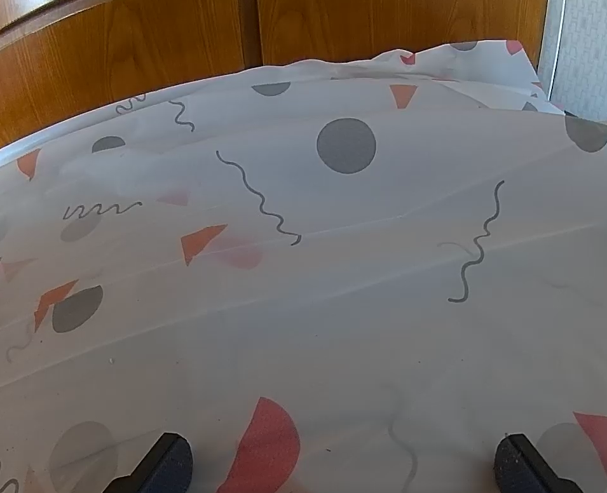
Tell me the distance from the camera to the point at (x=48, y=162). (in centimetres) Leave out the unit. 26
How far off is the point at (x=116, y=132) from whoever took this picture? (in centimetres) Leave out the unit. 27
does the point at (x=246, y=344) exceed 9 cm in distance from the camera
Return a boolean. true
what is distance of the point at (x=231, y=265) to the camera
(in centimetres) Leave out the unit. 17
